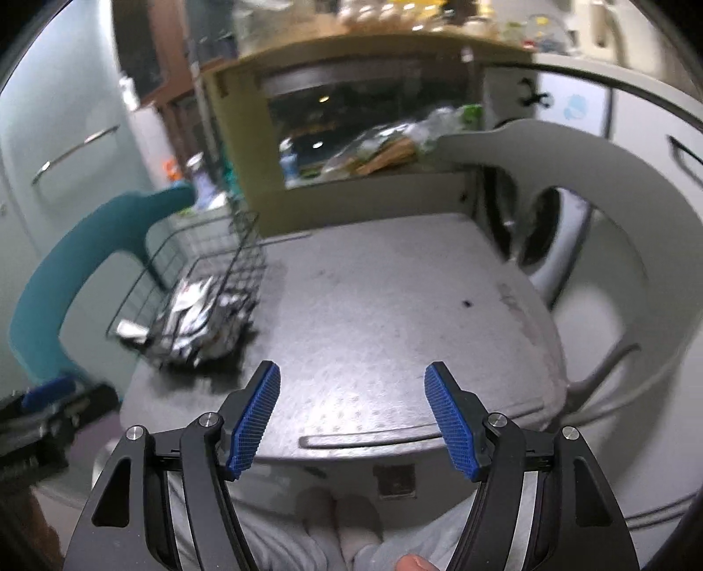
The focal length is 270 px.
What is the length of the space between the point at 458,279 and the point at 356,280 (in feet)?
0.541

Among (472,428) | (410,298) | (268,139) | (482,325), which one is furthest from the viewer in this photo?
(268,139)

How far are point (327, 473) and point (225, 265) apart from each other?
2.041 ft

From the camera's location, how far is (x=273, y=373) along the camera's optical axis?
112mm

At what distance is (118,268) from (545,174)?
1266 millimetres

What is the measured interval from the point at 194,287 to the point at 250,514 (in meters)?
0.467

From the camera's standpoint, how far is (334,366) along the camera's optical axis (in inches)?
13.33

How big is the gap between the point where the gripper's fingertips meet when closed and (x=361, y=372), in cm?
20.7

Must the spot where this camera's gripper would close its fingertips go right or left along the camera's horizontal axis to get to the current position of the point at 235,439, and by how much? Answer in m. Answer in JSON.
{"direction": "left", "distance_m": 0.036}

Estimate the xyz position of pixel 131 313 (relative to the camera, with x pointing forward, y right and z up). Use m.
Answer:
(0.792, -0.841, -0.067)

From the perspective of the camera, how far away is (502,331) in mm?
331

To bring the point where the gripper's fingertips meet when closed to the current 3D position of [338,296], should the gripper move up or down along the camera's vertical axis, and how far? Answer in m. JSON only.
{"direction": "up", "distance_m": 0.036}

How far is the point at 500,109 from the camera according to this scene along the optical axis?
2.001 feet

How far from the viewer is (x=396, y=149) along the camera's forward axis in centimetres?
95.2

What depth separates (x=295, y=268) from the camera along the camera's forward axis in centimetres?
49.3

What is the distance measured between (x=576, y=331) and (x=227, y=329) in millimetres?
703

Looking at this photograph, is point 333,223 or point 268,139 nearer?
point 268,139

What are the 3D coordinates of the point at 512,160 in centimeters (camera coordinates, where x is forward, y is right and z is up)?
(38.8, 29.6, 24.9)

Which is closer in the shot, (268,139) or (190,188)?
(190,188)

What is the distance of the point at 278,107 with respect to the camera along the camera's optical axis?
0.906 metres

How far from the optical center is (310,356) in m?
0.354

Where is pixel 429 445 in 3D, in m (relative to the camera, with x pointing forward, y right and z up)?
(0.248, 0.084, -0.157)

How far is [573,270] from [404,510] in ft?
2.410

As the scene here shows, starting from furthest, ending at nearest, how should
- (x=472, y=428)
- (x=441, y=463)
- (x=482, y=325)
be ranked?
(x=441, y=463) > (x=482, y=325) > (x=472, y=428)

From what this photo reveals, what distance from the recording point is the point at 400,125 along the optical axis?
95.4 centimetres

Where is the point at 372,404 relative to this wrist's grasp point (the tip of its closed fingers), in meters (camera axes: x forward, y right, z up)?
(0.165, 0.024, -0.088)

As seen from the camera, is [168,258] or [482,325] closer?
[482,325]
